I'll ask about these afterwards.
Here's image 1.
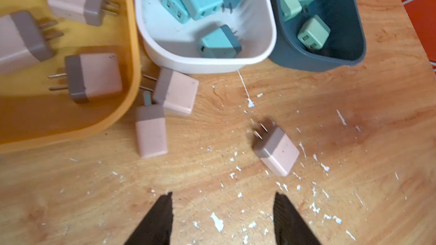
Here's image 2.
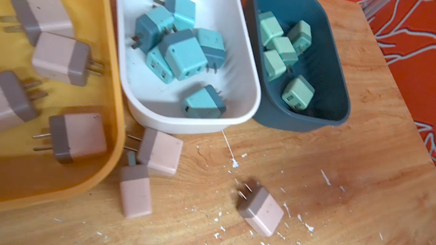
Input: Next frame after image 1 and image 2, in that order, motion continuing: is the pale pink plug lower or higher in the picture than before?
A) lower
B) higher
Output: A
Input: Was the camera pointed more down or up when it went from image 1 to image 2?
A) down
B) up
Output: B
